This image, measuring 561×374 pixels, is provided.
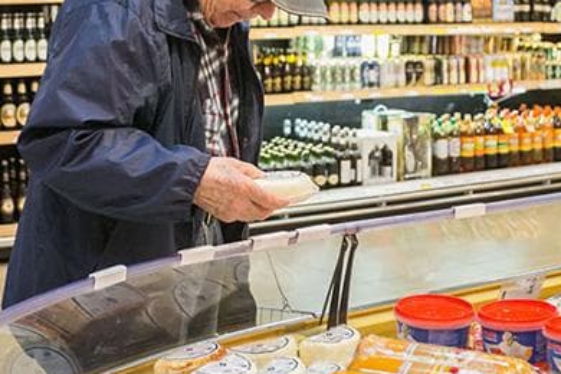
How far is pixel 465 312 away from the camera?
1720mm

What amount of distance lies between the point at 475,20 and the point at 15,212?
3436 millimetres

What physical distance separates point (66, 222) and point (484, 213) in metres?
0.90

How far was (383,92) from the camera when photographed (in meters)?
6.84

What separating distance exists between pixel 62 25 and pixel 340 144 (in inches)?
187

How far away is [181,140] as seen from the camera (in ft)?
7.13

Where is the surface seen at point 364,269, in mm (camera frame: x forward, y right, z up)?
(2176, 173, -170)

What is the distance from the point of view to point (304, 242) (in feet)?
6.64

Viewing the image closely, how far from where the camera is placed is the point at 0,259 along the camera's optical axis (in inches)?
235

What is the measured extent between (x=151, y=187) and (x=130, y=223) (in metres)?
0.23

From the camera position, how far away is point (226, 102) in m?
2.38

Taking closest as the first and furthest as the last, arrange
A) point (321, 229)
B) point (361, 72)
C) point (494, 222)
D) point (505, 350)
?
point (505, 350), point (321, 229), point (494, 222), point (361, 72)

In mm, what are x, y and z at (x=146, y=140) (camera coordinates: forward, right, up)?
(1971, -251, 87)

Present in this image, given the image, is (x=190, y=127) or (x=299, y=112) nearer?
(x=190, y=127)

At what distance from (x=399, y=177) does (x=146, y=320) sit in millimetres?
5224

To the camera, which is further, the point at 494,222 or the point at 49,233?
the point at 494,222

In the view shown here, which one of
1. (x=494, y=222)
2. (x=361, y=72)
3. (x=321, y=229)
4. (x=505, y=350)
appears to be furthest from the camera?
(x=361, y=72)

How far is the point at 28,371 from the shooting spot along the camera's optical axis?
165 cm

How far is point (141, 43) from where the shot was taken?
6.64 feet

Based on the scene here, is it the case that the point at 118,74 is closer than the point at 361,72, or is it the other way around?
the point at 118,74

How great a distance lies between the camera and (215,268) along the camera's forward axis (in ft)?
6.26

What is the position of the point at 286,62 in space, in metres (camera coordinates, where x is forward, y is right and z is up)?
(6.56, 0.04, 0.78)

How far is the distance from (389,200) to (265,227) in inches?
35.1
